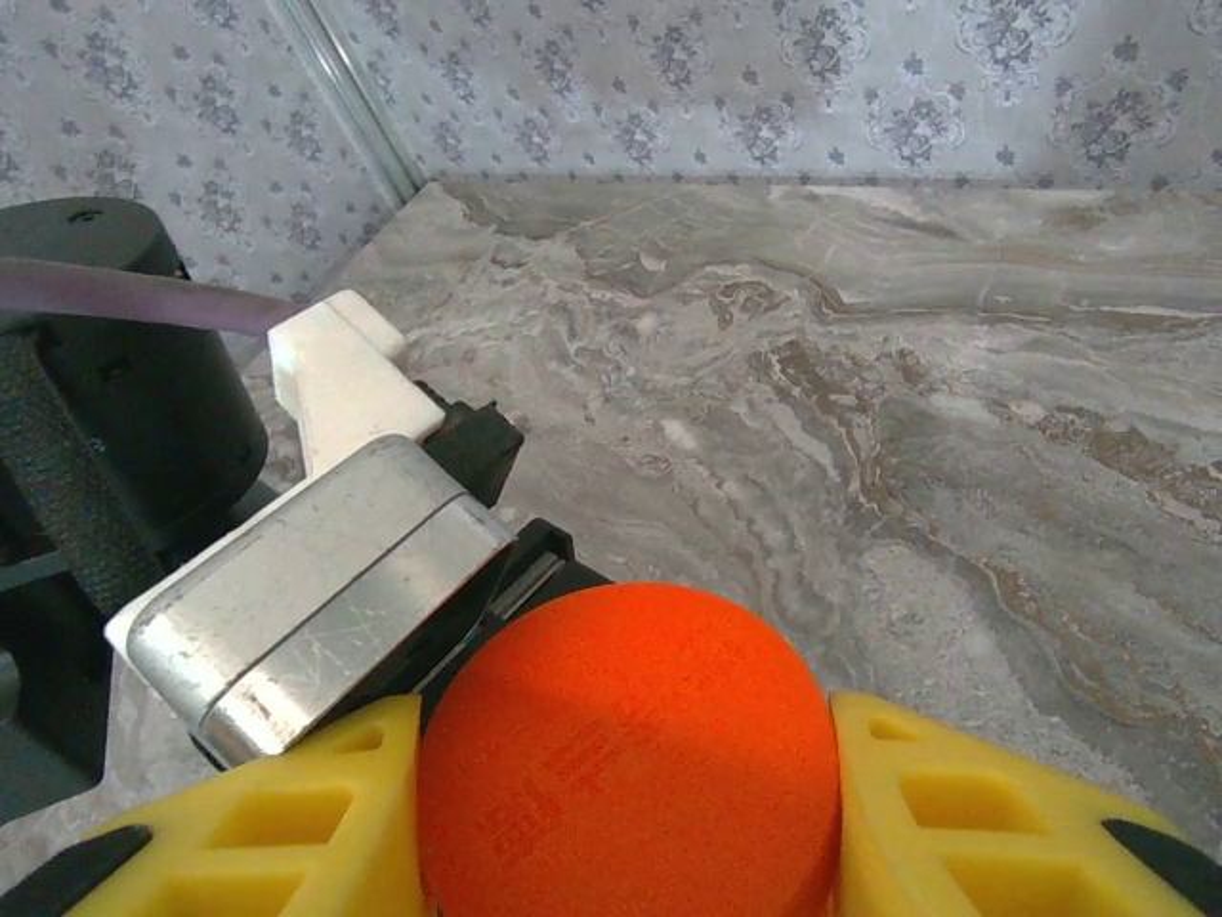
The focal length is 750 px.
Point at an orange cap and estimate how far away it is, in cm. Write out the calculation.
Location: (631, 755)
Endpoints: (421, 749), (835, 749)
Span in pixels = 835 - 421 = 414 px
Actual span ≈ 4.4 cm
Depth = focal length × actual span / span in pixels = 750 × 4.4 / 414 = 8.0 cm
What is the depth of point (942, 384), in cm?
41.1
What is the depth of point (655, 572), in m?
0.394
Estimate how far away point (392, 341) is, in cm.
10.9
